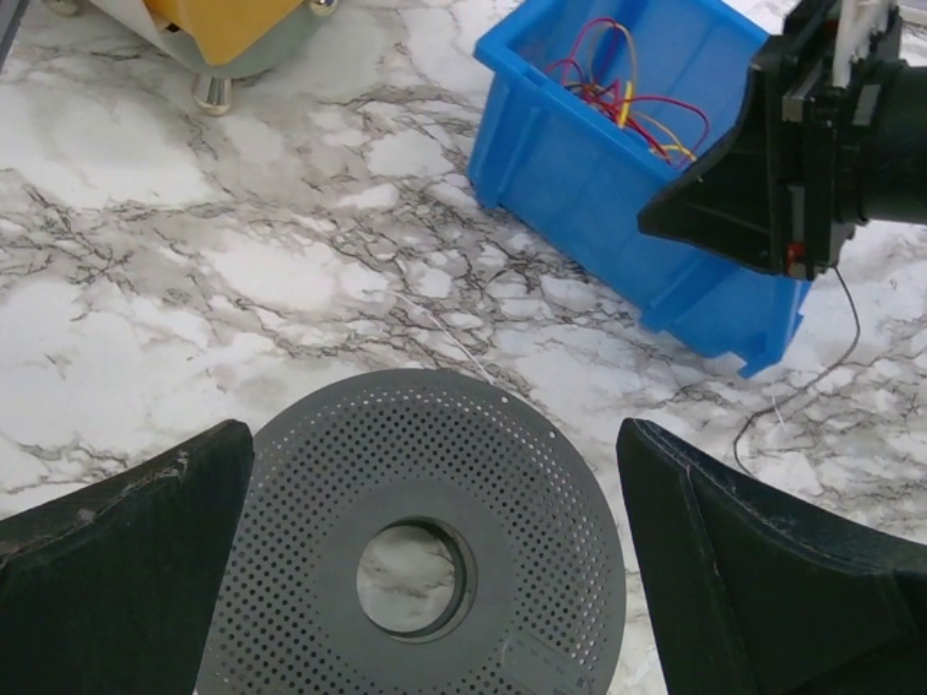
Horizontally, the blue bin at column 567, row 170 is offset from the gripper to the right.
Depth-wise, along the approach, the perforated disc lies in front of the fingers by 3.1 inches.
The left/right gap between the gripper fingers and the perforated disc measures 0.8 inches to the left.
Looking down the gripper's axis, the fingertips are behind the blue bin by 9.0 inches.
